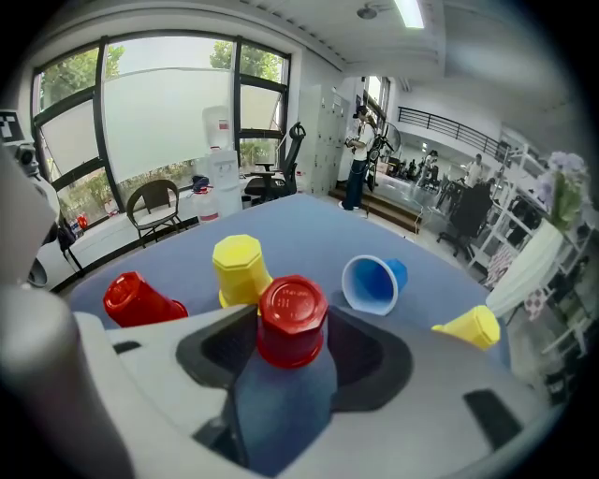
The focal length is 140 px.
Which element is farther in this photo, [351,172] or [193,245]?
[351,172]

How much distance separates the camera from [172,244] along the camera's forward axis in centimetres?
24.3

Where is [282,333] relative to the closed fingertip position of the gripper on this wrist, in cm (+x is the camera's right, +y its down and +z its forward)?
(0.1, 0.7, -2.6)

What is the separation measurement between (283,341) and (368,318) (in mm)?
57

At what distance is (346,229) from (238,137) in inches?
87.67

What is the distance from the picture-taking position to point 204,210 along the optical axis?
1.354 metres

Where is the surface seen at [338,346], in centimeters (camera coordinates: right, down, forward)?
(2.9, 6.6, 7.3)

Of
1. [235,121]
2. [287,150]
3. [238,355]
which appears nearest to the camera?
[238,355]

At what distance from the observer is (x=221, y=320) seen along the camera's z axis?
68 millimetres

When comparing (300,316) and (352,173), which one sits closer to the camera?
(300,316)

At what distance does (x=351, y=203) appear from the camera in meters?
2.170

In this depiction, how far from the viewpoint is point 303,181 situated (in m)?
2.213

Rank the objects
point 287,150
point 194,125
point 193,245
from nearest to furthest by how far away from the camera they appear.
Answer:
point 193,245
point 194,125
point 287,150

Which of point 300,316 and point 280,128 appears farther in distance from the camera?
point 280,128

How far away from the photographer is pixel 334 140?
6.863ft

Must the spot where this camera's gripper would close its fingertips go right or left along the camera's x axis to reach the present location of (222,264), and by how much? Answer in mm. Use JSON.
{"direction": "left", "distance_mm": 54}

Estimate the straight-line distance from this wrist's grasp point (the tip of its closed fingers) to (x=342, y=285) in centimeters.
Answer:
12.4

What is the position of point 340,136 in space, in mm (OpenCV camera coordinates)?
(872, -1839, 2114)

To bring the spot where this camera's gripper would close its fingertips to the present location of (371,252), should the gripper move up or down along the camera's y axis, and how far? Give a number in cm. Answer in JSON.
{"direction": "up", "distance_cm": 2.7}

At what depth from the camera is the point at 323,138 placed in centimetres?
190.8

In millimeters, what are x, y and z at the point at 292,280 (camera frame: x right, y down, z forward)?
(1, 30, 102)

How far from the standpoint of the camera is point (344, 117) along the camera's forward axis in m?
1.953

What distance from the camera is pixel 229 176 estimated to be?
1.455 m

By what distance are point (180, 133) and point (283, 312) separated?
7.628 feet

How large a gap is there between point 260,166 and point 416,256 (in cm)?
214.7

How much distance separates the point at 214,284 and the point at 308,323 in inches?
6.27

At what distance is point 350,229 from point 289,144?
2542 millimetres
